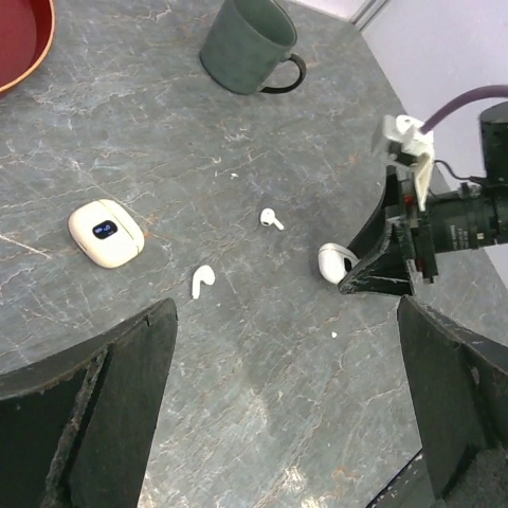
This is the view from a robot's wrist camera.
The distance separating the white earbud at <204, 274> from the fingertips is 22.8 cm.
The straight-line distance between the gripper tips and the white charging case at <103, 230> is 21.6 cm.
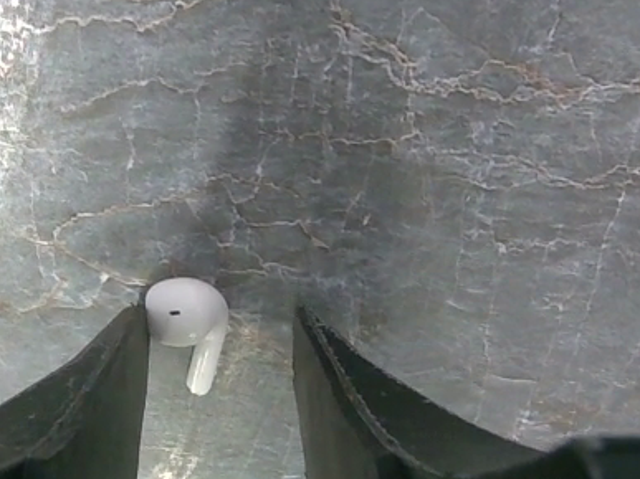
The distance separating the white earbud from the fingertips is 0.9 cm.
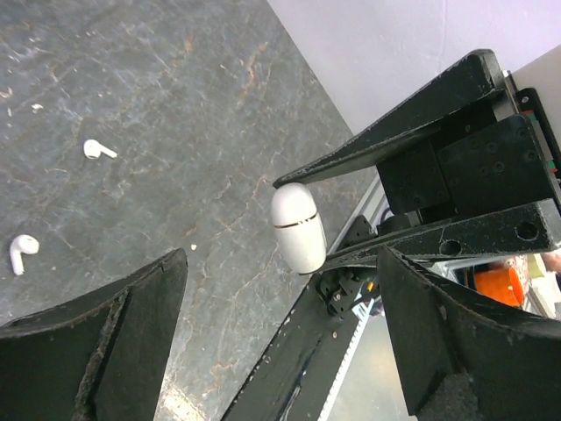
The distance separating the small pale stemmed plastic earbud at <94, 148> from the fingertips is 27.7 cm.
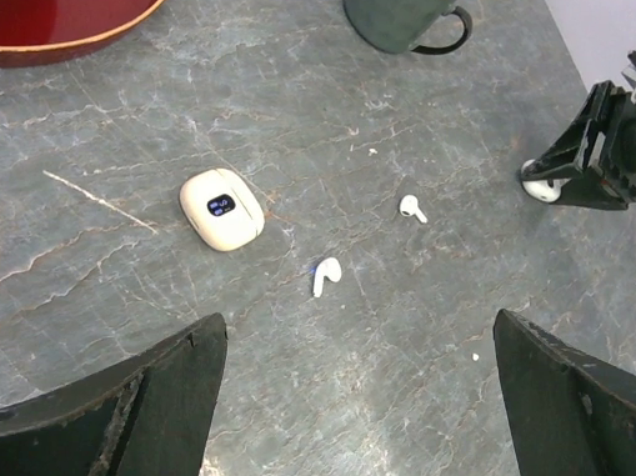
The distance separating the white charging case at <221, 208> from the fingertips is 19.0 cm.
